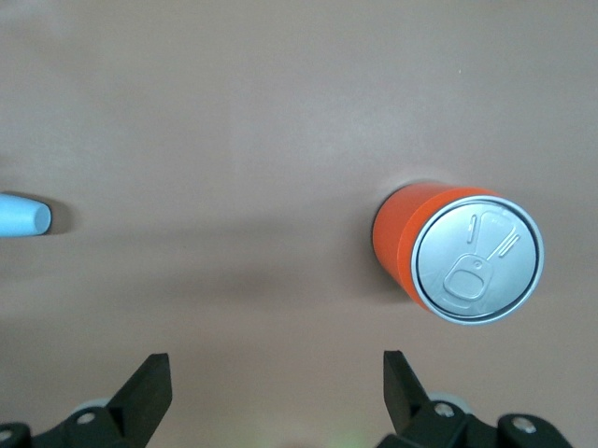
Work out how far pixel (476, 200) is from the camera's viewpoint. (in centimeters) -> 43.6
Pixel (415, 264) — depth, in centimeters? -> 44.9
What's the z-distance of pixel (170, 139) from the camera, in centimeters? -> 61.8
